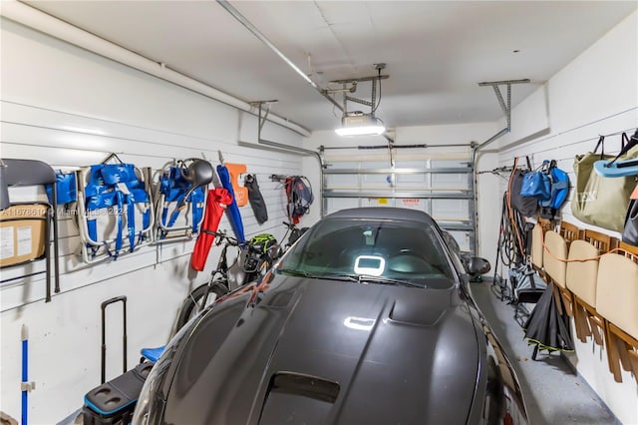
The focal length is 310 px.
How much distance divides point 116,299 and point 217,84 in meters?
2.62

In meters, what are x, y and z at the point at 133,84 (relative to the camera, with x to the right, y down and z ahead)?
(-1.76, -1.21, 2.94)

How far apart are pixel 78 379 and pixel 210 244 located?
1.70 meters

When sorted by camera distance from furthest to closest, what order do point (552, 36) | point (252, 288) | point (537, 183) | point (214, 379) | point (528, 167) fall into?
1. point (528, 167)
2. point (537, 183)
3. point (552, 36)
4. point (252, 288)
5. point (214, 379)

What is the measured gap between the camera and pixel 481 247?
20.2 ft

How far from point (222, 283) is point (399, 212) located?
221 cm

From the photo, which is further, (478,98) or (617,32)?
(478,98)

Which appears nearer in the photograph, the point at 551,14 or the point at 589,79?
the point at 551,14

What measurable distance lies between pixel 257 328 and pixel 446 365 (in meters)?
0.88

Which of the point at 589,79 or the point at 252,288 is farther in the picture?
the point at 589,79

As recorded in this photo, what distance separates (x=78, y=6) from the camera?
209 cm

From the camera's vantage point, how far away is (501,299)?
4.88 metres

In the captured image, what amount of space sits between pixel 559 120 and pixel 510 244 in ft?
7.43

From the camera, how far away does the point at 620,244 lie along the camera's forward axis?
2.14m

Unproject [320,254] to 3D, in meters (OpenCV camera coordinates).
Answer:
(0.01, 0.33, 2.41)

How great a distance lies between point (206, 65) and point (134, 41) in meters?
0.69

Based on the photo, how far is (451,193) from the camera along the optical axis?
246 inches

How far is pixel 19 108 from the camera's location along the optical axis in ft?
6.85

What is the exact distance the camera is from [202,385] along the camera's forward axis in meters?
1.28

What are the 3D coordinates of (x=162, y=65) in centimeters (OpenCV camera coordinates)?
(-154, -145, 306)

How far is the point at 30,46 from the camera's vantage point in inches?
85.5

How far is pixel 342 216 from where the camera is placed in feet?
9.27

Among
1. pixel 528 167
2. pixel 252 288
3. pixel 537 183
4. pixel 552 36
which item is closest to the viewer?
pixel 252 288
